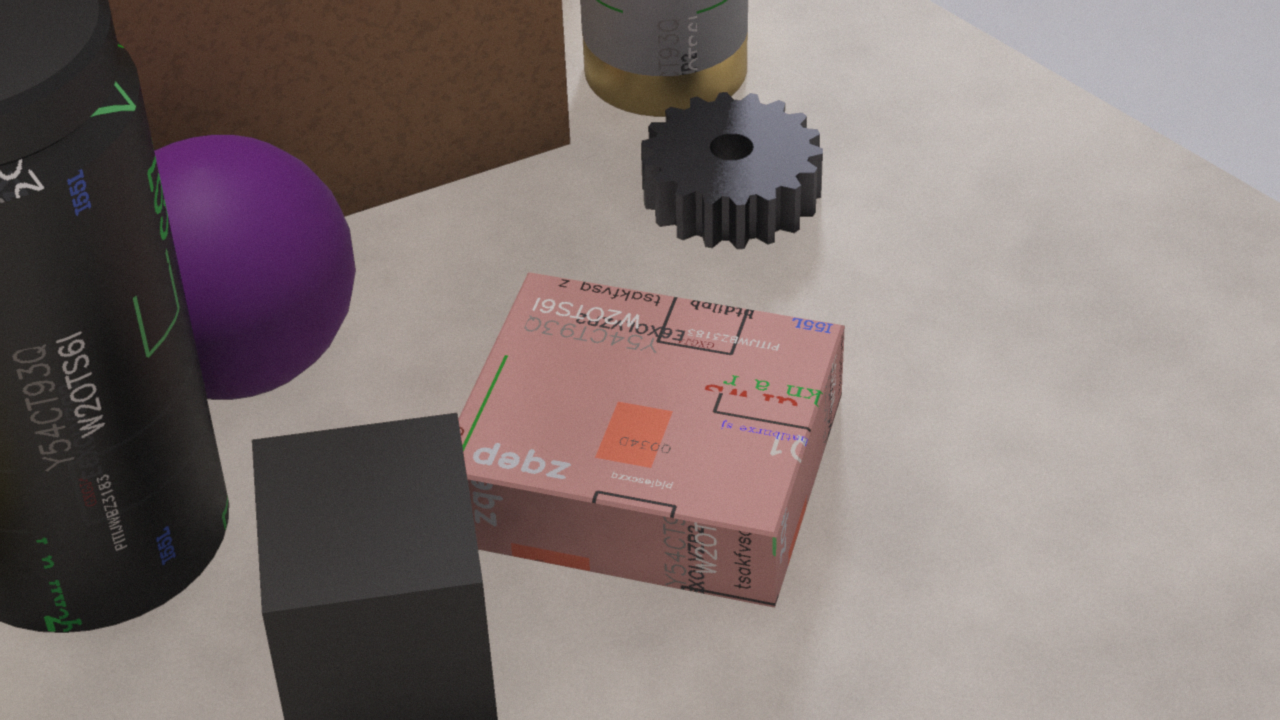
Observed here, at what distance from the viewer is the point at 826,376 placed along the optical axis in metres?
0.578

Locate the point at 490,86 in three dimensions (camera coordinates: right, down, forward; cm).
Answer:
(-4.2, -7.7, 66.2)

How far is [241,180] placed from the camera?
22.67 inches

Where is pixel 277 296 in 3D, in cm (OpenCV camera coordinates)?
(-8.8, -1.5, 57.4)

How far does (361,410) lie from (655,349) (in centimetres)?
8.1

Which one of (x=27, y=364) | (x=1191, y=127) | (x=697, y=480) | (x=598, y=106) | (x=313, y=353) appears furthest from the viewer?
(x=1191, y=127)

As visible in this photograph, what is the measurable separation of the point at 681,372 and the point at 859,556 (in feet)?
0.205

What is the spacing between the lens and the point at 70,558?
0.533 meters

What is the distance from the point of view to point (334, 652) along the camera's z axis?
0.501 m

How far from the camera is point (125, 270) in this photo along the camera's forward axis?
49.5 centimetres

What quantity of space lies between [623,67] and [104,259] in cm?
23.6

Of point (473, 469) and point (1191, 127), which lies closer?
point (473, 469)

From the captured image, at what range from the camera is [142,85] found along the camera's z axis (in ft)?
2.000

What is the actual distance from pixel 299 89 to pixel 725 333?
0.453 feet

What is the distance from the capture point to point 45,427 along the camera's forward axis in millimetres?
505

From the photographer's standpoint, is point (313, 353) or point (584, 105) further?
point (584, 105)

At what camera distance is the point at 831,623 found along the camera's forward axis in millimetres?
554
